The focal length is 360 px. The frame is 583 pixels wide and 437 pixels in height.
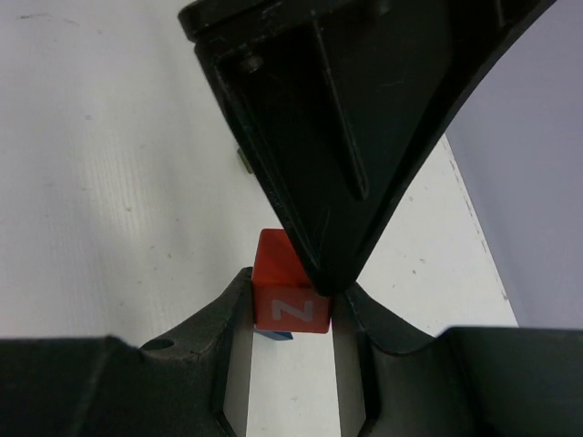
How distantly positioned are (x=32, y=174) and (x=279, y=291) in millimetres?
245

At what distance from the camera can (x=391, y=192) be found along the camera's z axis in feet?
0.33

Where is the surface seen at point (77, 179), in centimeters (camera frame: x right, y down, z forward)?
(-17.4, -3.5, 28.0)

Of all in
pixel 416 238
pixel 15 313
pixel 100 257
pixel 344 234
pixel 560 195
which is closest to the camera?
pixel 344 234

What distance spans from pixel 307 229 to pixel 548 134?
1.939 feet

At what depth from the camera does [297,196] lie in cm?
9.8

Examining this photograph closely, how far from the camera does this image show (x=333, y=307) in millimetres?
125

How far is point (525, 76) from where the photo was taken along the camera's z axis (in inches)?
21.63

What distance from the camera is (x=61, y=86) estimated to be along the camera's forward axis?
29.5cm

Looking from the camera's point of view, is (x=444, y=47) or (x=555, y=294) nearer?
(x=444, y=47)

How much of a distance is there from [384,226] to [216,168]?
0.903 ft

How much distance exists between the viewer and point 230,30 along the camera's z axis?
7.0cm

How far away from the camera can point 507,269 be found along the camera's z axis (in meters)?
0.60

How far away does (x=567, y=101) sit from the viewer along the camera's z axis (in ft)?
1.69

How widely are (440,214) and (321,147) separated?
1.641ft

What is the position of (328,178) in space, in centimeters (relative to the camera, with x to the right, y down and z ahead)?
(0.8, -1.2, 9.7)

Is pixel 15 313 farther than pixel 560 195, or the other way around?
pixel 560 195
